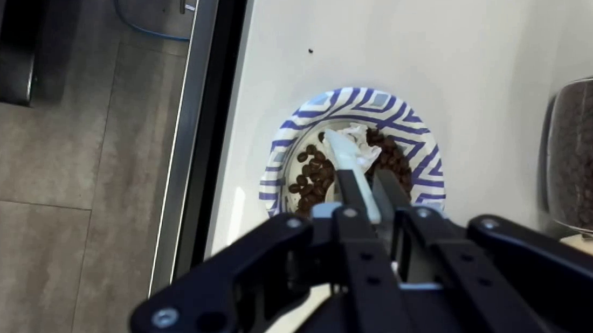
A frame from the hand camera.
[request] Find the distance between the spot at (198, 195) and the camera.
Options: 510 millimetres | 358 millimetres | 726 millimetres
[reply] 358 millimetres
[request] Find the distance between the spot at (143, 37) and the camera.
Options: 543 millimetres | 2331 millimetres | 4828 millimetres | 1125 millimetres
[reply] 1125 millimetres
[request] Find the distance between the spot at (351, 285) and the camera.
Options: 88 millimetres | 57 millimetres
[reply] 88 millimetres
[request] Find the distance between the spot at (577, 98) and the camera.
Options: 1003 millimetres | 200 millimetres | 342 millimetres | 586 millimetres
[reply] 342 millimetres
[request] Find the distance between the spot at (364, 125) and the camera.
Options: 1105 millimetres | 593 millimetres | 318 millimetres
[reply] 318 millimetres
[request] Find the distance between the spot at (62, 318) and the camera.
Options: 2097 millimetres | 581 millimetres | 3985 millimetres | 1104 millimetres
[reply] 1104 millimetres
